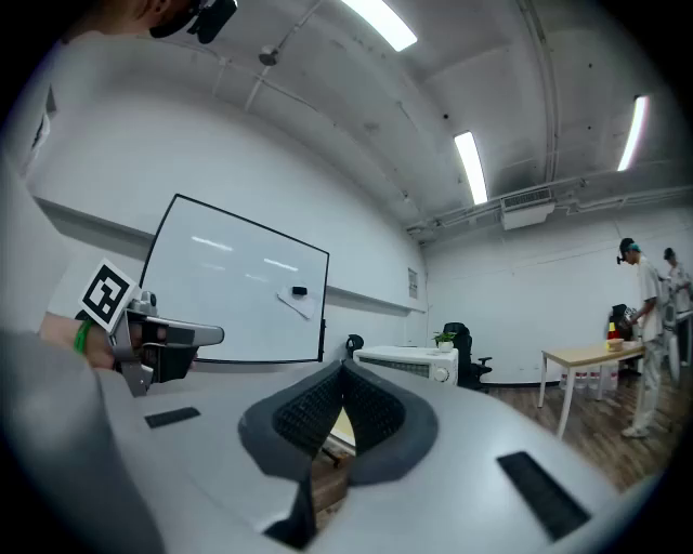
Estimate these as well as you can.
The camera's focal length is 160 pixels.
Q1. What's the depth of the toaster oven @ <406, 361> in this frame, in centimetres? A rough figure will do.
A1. approx. 55 cm

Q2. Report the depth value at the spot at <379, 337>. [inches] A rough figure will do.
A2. approx. 84 in

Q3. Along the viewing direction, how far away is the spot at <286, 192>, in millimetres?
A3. approx. 1325 mm

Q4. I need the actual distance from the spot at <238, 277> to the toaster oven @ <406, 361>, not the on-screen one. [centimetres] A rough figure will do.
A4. approx. 96 cm

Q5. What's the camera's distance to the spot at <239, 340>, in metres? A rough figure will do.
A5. approx. 0.80 m

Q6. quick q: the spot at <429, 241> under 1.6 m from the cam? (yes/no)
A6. no

